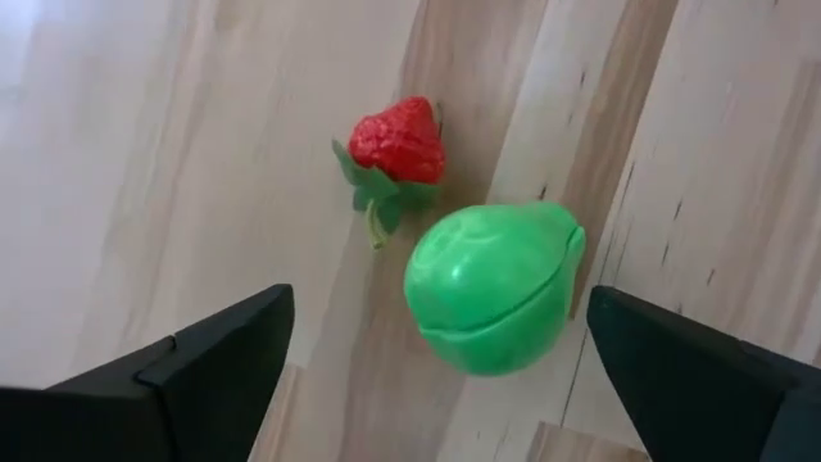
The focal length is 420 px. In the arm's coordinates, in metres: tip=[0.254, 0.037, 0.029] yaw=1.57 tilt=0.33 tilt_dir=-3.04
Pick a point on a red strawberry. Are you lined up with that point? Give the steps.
Red strawberry: at (394, 145)
Going straight down, the gripper lands at: (451, 306)
Error right in the image: about -0.016 m
Error up in the image: about 0.045 m
Image right, in the arm's axes = (cos(yaw), sin(yaw)) = (cos(1.57), sin(1.57)) = (0.001, 1.000)
Image up, in the arm's axes = (-sin(yaw), cos(yaw)) = (-1.000, 0.001)
Move = error right * image right + error up * image up = -0.016 * (0.001, 1.000) + 0.045 * (-1.000, 0.001) = (-0.045, -0.016) m
New position = tip + move = (0.254, 0.037) + (-0.045, -0.016) = (0.209, 0.021) m
Length of the move = sqrt((-0.045)^2 + (-0.016)^2) = 0.048 m
Lined up (within 0.02 m)? 0.048 >= 0.02, so no
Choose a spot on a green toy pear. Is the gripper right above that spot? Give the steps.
Green toy pear: at (497, 256)
Going straight down, the gripper lands at: (451, 306)
Error right in the image: about 0.012 m
Error up in the image: about 0.013 m
Image right, in the arm's axes = (cos(yaw), sin(yaw)) = (cos(1.57), sin(1.57)) = (0.001, 1.000)
Image up, in the arm's axes = (-sin(yaw), cos(yaw)) = (-1.000, 0.001)
Move = error right * image right + error up * image up = 0.012 * (0.001, 1.000) + 0.013 * (-1.000, 0.001) = (-0.013, 0.012) m
New position = tip + move = (0.254, 0.037) + (-0.013, 0.012) = (0.241, 0.049) m
Length of the move = sqrt((-0.013)^2 + 0.012^2) = 0.018 m
Lined up (within 0.02 m)? 0.018 < 0.02, so yes
